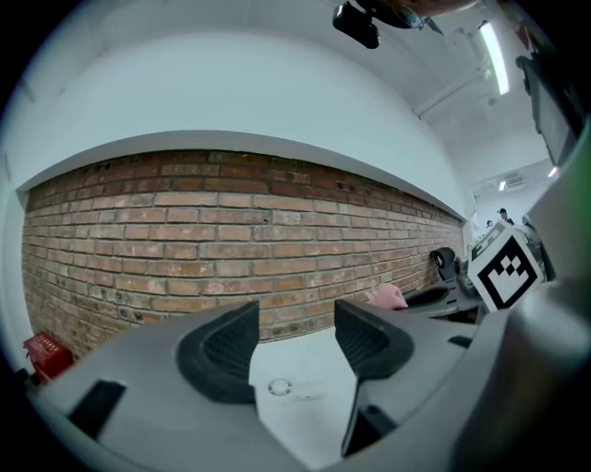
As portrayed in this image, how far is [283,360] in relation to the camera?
0.322 metres

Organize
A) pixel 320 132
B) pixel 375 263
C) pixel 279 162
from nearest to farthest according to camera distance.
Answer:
pixel 320 132 < pixel 279 162 < pixel 375 263

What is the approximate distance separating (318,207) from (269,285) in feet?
1.136

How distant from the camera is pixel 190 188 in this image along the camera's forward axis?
39.3 centimetres

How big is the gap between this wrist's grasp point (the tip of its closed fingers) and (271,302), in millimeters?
385

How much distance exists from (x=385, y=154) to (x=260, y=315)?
902 millimetres

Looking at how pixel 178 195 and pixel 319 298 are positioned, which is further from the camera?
pixel 319 298

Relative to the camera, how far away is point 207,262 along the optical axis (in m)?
0.390

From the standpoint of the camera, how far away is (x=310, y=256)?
513 millimetres

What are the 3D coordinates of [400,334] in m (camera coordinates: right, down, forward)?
(0.044, 0.042, 0.042)

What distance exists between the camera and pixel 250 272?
0.432 meters

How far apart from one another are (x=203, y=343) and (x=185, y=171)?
562 mm

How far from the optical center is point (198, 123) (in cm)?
29.0

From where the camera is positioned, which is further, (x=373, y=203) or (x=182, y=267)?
(x=373, y=203)

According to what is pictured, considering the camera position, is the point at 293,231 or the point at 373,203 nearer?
the point at 293,231

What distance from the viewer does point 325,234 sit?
543mm

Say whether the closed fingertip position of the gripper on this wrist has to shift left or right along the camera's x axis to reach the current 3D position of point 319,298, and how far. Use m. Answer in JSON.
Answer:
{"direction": "right", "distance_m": 0.083}

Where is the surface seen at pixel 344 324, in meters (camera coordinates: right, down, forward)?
(0.033, 0.059, 0.080)

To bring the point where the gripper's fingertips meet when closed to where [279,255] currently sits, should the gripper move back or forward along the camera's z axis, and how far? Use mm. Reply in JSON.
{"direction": "forward", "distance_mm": 360}

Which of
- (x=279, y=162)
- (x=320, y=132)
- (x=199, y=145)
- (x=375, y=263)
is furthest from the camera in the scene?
(x=375, y=263)

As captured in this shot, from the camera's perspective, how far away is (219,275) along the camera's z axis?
1.303ft

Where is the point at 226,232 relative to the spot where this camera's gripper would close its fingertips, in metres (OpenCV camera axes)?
(-0.229, -0.059, 0.312)

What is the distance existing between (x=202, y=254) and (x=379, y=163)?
2.581 feet

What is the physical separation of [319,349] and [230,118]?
777 mm

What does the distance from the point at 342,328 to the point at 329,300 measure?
1.591ft

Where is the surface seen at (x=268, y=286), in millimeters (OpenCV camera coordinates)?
(-90, 173, 444)

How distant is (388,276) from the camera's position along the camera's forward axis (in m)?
0.648
